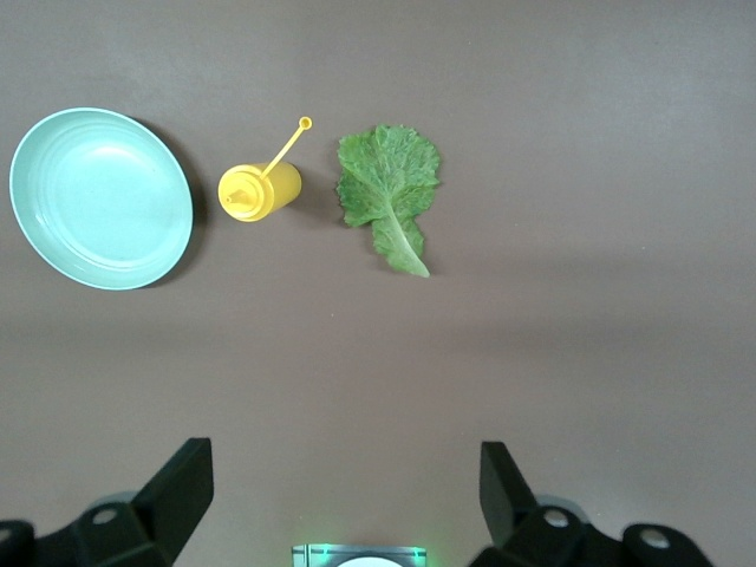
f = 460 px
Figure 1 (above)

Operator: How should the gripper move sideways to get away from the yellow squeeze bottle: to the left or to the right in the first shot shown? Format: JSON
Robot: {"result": "right"}
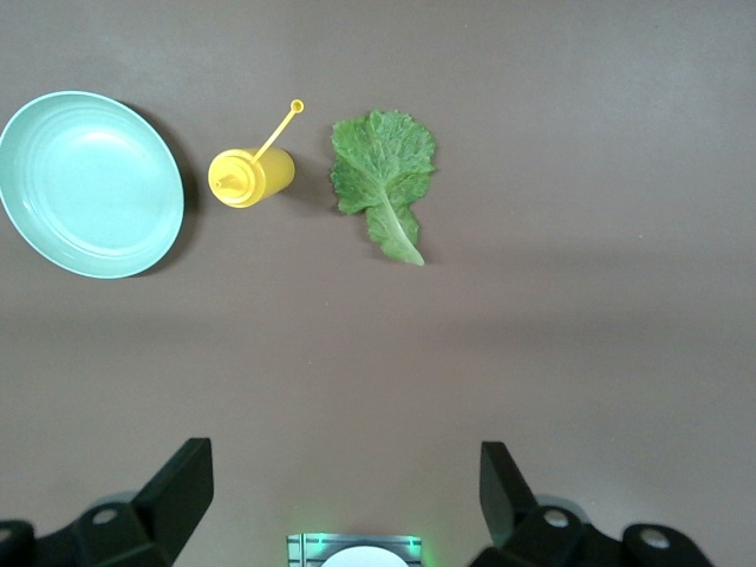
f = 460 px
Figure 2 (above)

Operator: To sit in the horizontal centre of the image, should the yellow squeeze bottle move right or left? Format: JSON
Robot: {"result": "right"}
